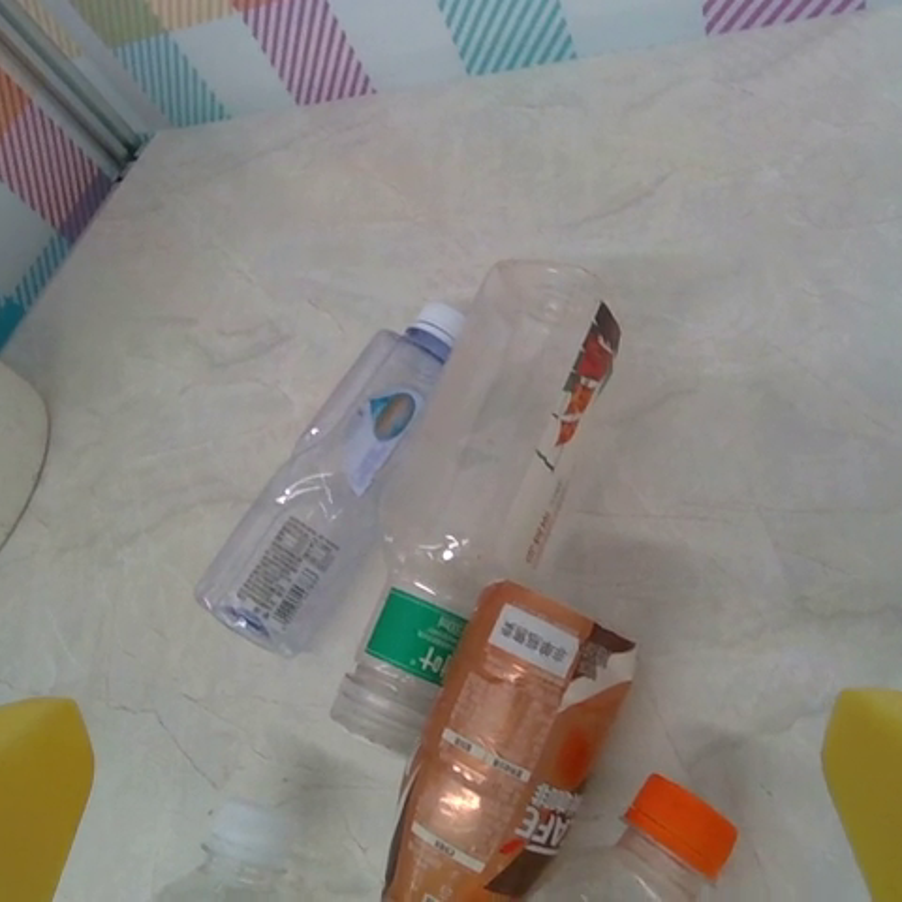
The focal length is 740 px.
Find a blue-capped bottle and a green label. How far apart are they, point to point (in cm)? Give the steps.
Blue-capped bottle: at (277, 581), depth ≈ 31.3 cm
Green label: at (416, 637), depth ≈ 27.6 cm
Difference across the image ≈ 6.2 cm
Depth difference = 31.3 - 27.6 = 3.7 cm
Distance = √(difference across the image² + depth difference²) = √(6.2² + 3.7²) = 7.2 cm
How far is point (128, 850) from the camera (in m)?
0.334
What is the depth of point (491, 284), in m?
0.324
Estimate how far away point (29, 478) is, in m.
0.505
